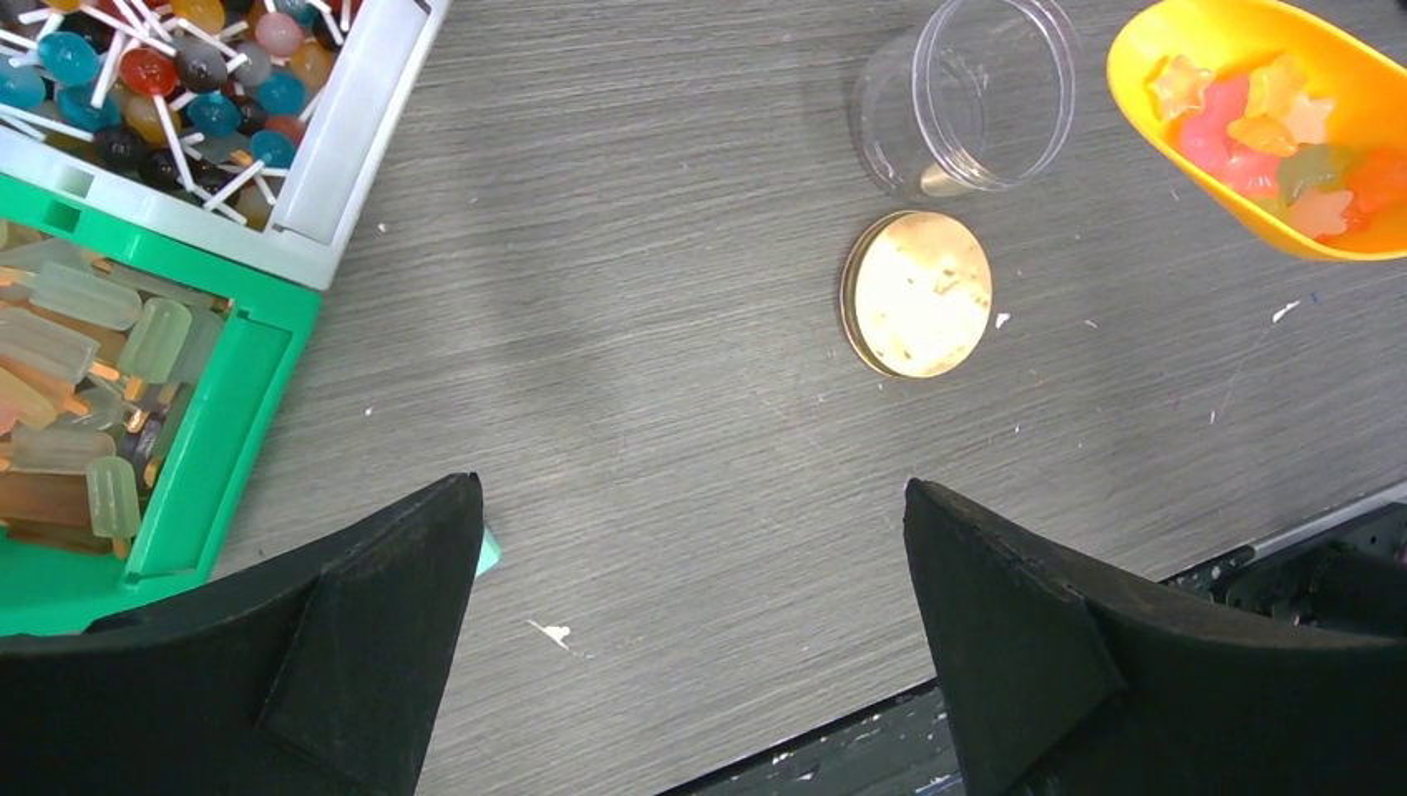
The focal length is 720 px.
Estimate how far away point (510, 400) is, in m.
0.30
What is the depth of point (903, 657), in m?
0.40
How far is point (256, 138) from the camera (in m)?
0.24
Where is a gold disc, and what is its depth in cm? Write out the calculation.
Pixel: (916, 281)
Endpoints: (915, 213), (915, 377)
Apparent size = 377 − 213 = 164 px
Physical size ≈ 8.1 cm
Distance = focal length × physical size / apparent size = 720 × 8.1 / 164 = 35.6 cm
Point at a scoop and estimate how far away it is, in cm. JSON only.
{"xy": [1336, 57], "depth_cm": 23.3}
